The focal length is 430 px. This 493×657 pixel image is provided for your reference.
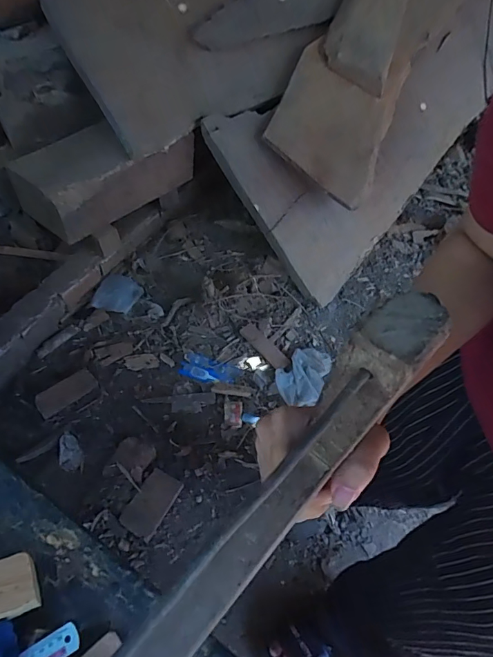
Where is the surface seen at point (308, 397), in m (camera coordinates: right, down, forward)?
(0.187, 0.211, 1.311)

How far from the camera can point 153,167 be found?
1430mm

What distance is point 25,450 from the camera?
3.886 feet

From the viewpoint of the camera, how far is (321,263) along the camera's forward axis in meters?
1.590

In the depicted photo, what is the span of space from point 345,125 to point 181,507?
1385 millimetres

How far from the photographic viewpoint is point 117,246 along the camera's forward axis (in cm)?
150.8

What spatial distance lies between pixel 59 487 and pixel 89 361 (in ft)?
1.311

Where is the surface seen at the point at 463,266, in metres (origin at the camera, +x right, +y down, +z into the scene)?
(0.190, -0.054, 0.387)

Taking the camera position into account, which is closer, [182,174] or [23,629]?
[23,629]

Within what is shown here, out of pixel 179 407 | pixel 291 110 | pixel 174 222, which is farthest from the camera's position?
pixel 174 222

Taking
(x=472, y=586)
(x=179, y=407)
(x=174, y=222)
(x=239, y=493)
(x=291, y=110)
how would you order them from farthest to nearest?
(x=174, y=222) → (x=291, y=110) → (x=179, y=407) → (x=239, y=493) → (x=472, y=586)

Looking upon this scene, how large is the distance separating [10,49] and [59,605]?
1545mm

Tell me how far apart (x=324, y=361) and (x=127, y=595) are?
3.347 feet

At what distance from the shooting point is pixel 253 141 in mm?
1509

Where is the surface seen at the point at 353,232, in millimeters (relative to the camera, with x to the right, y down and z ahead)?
(403, -359, 1652)

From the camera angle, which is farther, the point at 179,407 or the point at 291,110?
the point at 291,110

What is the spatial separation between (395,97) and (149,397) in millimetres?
1510

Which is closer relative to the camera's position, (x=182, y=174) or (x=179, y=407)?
(x=179, y=407)

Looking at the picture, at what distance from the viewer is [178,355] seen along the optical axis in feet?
4.592

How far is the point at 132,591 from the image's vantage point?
19.82 inches

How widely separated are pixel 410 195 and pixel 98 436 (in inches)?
61.53

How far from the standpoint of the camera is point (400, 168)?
71.60 inches

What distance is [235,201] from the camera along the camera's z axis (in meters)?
1.863
